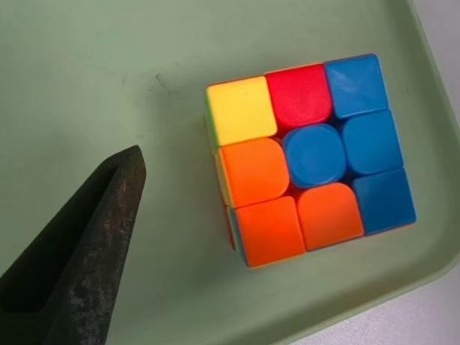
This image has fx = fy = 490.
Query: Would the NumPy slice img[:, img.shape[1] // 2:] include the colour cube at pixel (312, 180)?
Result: yes
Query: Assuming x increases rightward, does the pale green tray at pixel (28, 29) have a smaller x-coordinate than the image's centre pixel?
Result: yes
